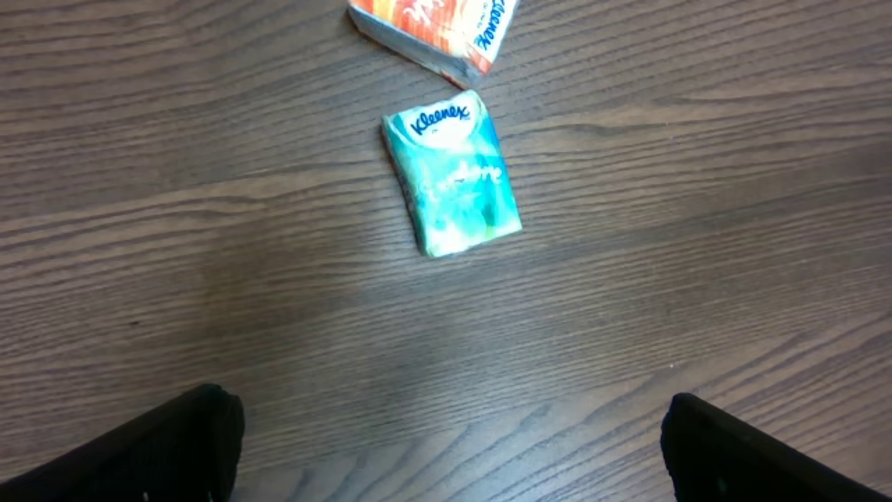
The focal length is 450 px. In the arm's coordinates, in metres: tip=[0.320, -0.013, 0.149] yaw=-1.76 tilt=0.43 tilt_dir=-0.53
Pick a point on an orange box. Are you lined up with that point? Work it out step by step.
Orange box: at (443, 32)
Spot straight below the gripper: (403, 299)
Error right in the image ≈ 0.017 m
Error up in the image ≈ 0.133 m
Image right, in the arm's axes = (cos(yaw), sin(yaw)) = (cos(-1.76), sin(-1.76)) = (-0.188, -0.982)
Image up, in the arm's axes = (-sin(yaw), cos(yaw)) = (0.982, -0.188)
Move = error right × image right + error up × image up = 0.017 × (-0.188, -0.982) + 0.133 × (0.982, -0.188) = (0.127, -0.042) m
Target = tip + move = (0.320, -0.013) + (0.127, -0.042) = (0.447, -0.055) m
Distance to move = √(0.127² + (-0.042)²) = 0.134 m
Lined up (within 0.02 m)? 0.134 ≥ 0.02, so no
